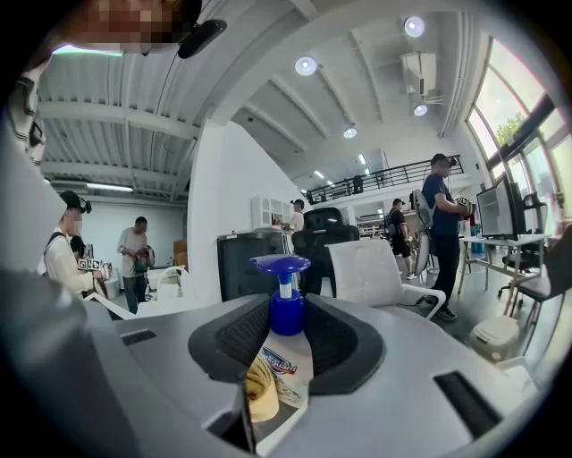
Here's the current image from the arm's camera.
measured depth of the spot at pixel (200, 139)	106.7 centimetres
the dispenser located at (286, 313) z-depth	8.4 centimetres
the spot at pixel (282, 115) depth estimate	414.2 centimetres
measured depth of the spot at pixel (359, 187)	487.0 centimetres
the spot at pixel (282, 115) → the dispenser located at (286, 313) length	588.1 centimetres
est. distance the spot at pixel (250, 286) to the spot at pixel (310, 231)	64.0 centimetres
